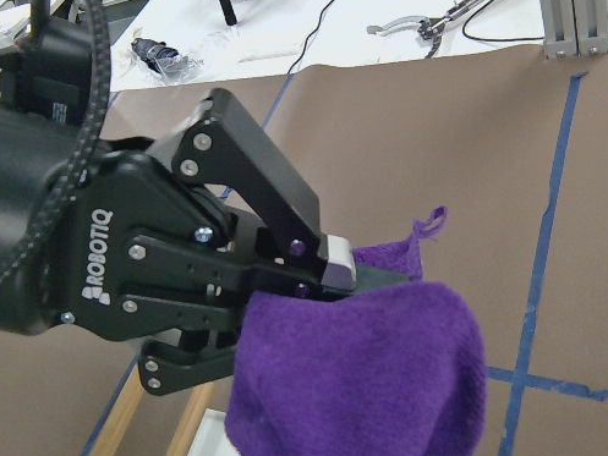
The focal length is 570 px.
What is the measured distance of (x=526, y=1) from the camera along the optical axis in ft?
2.89

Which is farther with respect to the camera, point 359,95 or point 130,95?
point 130,95

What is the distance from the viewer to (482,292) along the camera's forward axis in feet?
1.66

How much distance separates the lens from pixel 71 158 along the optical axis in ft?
0.57

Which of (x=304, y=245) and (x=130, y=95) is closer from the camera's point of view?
(x=304, y=245)

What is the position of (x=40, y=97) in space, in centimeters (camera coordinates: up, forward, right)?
(4.9, 21.0, -9.8)

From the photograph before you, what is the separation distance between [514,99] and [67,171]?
0.56m

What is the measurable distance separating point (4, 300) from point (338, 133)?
576 mm

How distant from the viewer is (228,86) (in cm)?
91.4

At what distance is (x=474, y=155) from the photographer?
1.975 feet

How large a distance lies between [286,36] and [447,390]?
1.07m

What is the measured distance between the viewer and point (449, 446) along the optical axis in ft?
0.50

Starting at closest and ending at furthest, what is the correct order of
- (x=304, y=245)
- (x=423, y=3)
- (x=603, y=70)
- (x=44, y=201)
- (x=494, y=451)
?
1. (x=44, y=201)
2. (x=304, y=245)
3. (x=494, y=451)
4. (x=603, y=70)
5. (x=423, y=3)

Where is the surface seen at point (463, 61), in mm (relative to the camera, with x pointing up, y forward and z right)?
(207, 699, 197)

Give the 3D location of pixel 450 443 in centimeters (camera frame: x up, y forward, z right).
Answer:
(-5.7, 15.2, 3.9)

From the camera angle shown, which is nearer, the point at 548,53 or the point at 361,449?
the point at 361,449

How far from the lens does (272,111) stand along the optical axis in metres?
0.82

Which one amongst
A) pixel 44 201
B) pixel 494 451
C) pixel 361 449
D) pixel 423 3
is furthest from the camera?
pixel 423 3

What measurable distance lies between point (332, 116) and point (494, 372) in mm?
407

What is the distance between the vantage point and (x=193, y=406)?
17.29 inches

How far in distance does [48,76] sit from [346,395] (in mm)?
155

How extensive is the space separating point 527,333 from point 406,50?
604mm

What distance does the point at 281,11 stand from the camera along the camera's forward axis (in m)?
1.20
